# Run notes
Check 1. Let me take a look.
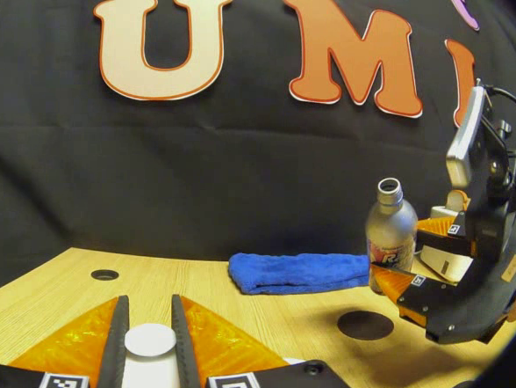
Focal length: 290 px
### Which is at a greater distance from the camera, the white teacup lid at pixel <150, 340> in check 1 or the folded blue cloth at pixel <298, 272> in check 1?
the folded blue cloth

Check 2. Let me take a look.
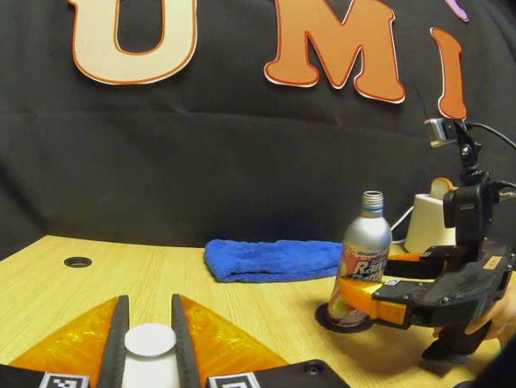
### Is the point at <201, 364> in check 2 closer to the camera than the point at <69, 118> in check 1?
yes

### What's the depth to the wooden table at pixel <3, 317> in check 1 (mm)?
about 235 millimeters

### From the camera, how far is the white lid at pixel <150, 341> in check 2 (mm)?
about 95 millimeters

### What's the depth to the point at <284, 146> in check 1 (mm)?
about 618 millimeters

